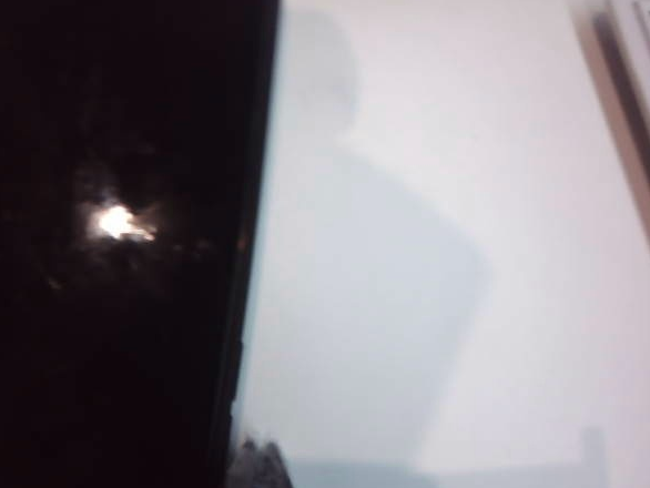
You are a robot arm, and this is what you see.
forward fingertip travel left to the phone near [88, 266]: 24 millimetres
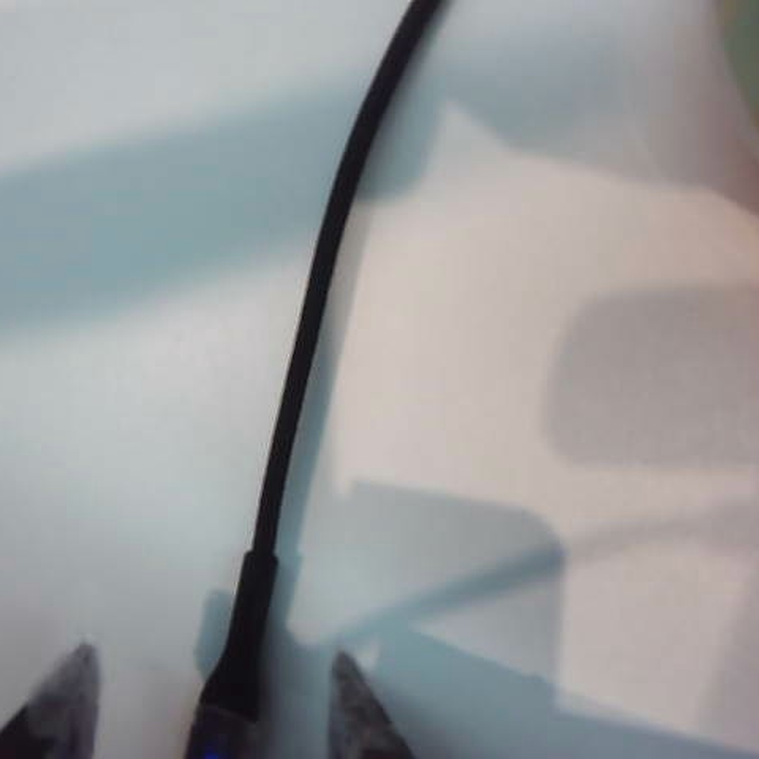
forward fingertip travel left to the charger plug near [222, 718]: 7 millimetres
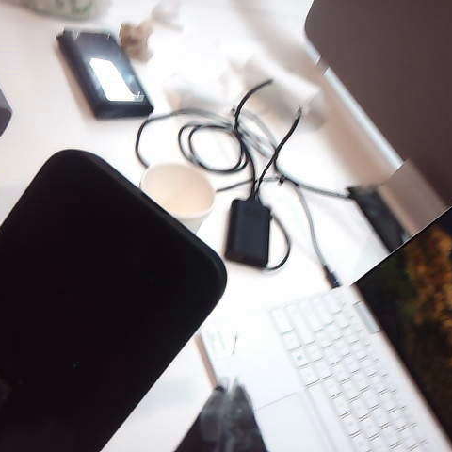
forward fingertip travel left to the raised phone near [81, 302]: 58 millimetres
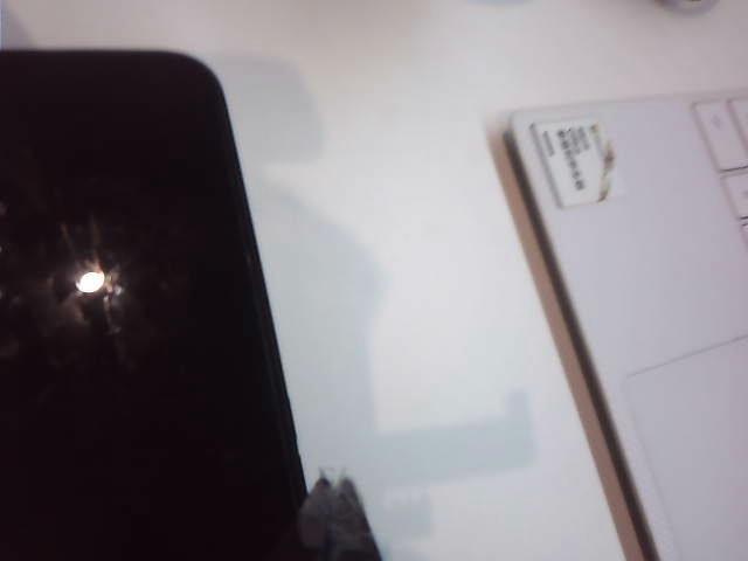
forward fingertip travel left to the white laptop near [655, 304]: 85 millimetres
